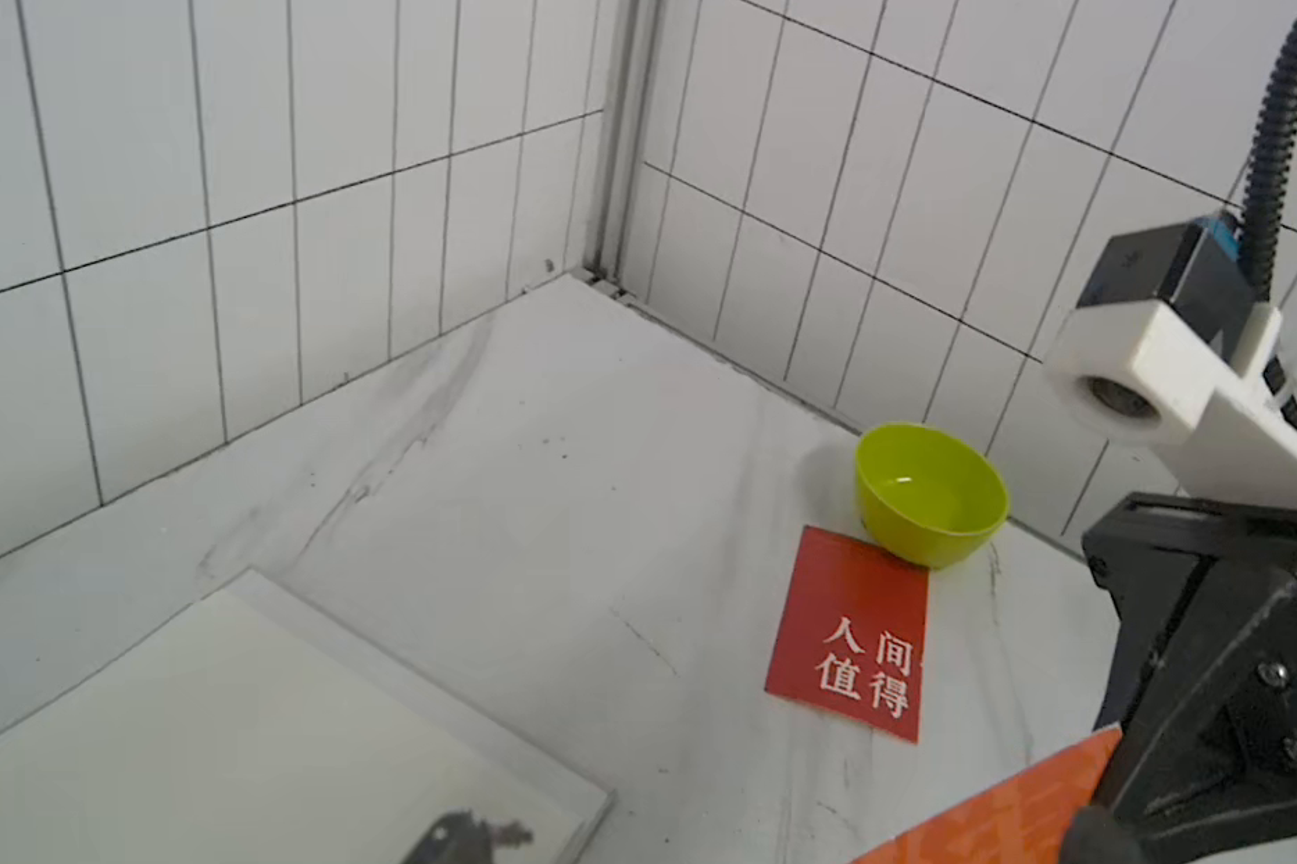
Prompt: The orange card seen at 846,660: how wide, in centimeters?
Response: 9.1 cm.

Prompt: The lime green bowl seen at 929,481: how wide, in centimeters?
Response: 11.2 cm.

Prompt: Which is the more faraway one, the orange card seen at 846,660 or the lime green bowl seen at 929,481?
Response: The lime green bowl.

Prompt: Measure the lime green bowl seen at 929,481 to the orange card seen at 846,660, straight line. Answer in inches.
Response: 6.9 in.

